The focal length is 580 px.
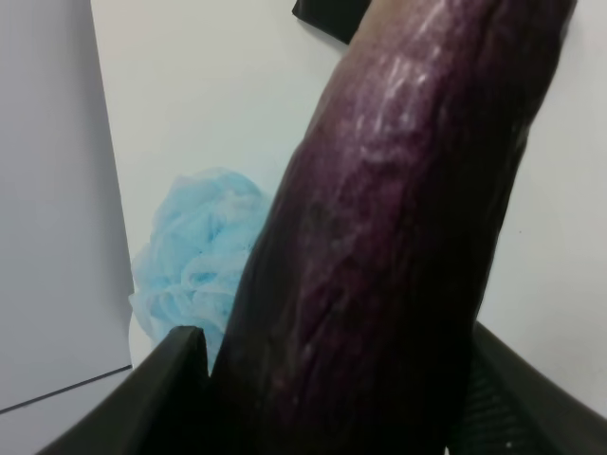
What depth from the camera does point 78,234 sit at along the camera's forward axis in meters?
0.592

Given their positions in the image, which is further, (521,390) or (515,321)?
(515,321)

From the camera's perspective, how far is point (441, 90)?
8.2 centimetres

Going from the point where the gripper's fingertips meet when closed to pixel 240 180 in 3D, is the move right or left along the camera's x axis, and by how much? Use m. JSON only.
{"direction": "left", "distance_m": 0.049}

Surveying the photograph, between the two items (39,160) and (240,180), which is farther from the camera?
(39,160)

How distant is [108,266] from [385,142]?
0.583 metres

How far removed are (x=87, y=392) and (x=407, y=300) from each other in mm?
594

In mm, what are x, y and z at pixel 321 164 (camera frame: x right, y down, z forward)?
(2, -10, 87)

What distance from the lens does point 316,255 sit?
85 mm

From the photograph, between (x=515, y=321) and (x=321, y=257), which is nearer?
(x=321, y=257)

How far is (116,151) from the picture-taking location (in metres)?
0.564

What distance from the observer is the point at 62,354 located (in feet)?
1.927

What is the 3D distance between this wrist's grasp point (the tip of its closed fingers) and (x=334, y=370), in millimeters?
38

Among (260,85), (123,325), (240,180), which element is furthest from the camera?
(123,325)

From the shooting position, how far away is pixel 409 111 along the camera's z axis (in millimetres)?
82

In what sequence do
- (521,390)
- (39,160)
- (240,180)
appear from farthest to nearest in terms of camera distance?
(39,160) → (240,180) → (521,390)

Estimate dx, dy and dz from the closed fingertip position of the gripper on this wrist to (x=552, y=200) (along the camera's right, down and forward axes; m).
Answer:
(0.126, -0.043, 0.187)

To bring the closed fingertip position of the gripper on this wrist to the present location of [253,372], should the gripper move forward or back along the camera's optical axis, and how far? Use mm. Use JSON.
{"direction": "back", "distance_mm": 31}

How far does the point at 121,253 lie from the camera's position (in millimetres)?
629

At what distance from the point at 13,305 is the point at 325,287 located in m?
0.547

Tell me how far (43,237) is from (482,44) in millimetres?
560

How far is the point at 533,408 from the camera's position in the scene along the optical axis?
0.077 m

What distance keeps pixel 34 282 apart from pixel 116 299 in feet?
0.292

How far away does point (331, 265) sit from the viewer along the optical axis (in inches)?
3.29

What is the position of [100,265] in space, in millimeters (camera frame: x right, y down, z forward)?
(-217, 39, 611)

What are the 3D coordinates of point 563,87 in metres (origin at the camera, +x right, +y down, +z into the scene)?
(0.131, -0.072, 0.297)

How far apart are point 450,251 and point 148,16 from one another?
485 millimetres
